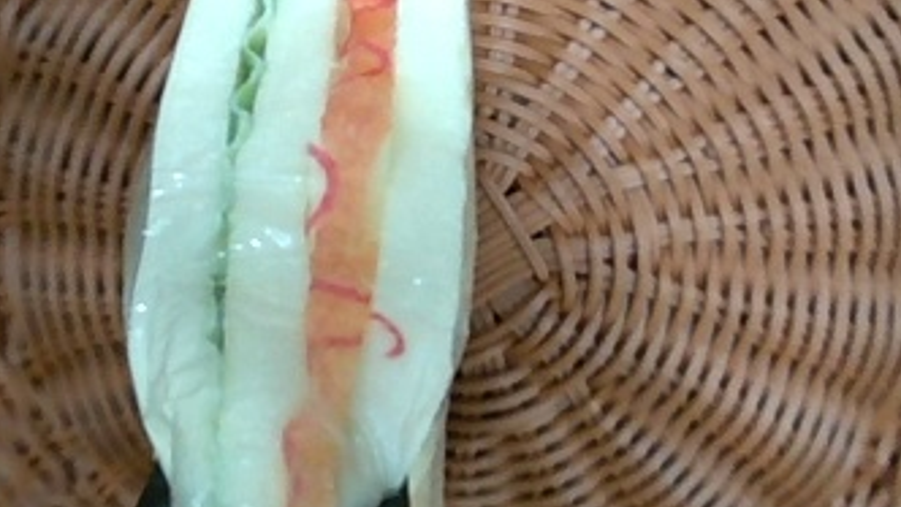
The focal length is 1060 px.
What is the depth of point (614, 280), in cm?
23.2
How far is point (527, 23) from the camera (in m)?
0.225
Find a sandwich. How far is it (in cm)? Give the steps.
Position in the image: (302, 323)
Endpoints: (128, 351), (462, 351)
Size in pixels = 462 - 128 = 334 px
Physical size ~ 4.8 cm
Distance = focal length * physical size / size in pixels = 1060 * 4.8 / 334 = 15.2 cm
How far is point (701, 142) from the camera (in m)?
0.225
